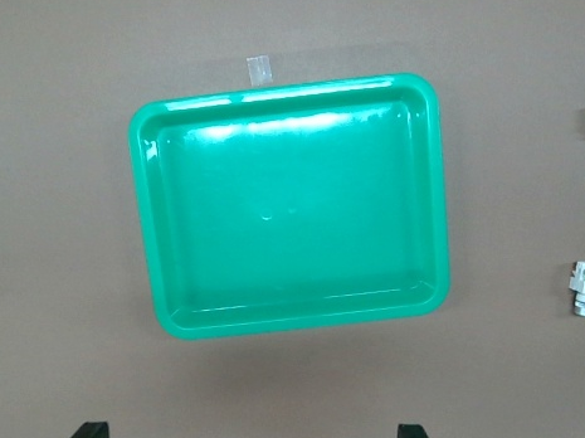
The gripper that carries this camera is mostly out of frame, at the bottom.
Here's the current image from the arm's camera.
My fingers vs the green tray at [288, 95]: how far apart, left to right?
Right 1.3 cm.
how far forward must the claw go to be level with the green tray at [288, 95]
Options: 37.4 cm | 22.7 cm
37.4 cm
